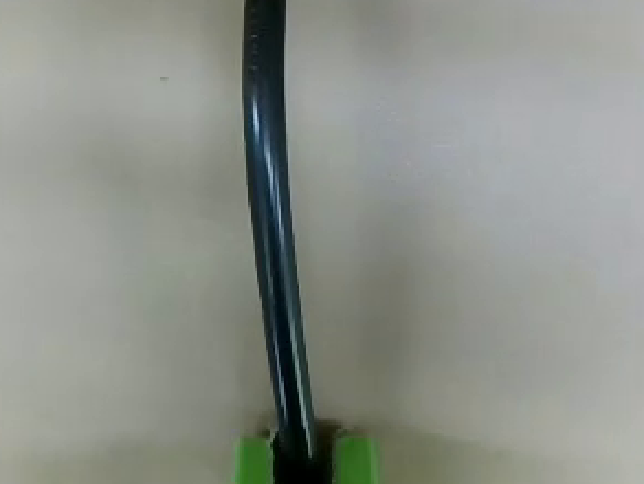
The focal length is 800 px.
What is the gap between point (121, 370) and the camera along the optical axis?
0.504 feet

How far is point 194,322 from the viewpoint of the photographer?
0.152 m

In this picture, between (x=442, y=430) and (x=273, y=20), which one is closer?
(x=273, y=20)

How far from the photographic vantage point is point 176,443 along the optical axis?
157 mm

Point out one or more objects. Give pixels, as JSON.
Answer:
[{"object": "cable", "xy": [264, 168]}]

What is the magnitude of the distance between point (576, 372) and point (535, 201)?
3.6 centimetres

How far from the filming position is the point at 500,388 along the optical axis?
15.5 cm

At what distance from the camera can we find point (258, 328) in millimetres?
152

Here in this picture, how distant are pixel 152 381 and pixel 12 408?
1.25 inches

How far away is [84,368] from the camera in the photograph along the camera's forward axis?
0.503 ft

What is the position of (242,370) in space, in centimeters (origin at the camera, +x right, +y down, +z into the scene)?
(-1.5, 2.5, 15.4)

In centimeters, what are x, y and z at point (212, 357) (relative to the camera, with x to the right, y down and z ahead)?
(-2.1, 2.3, 15.3)

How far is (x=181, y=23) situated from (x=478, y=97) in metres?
0.057

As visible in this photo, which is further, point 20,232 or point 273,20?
point 20,232

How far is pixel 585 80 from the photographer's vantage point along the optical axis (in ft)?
0.475

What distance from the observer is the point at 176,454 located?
0.515 feet

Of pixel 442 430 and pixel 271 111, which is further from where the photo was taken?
pixel 442 430

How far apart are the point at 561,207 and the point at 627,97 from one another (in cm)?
2.5
